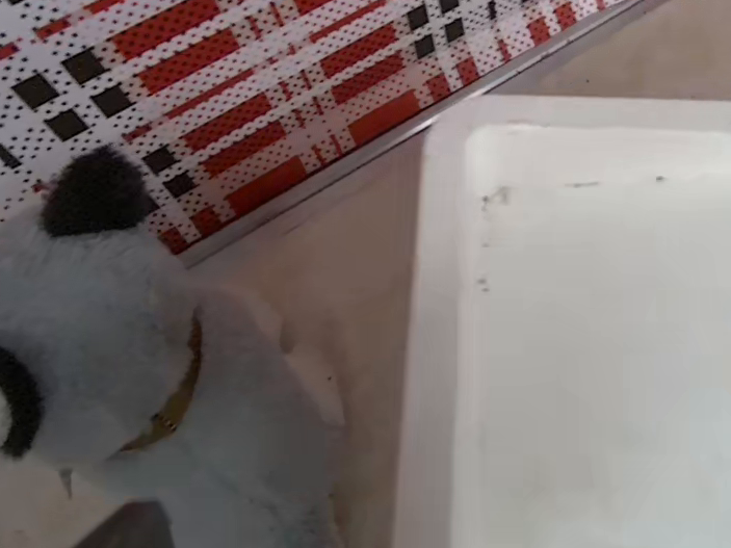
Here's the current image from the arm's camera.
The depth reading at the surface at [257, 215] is 62.9 centimeters.
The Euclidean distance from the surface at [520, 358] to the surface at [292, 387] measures 24.7 centimeters.
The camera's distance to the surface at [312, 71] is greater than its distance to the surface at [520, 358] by 35.2 centimeters.
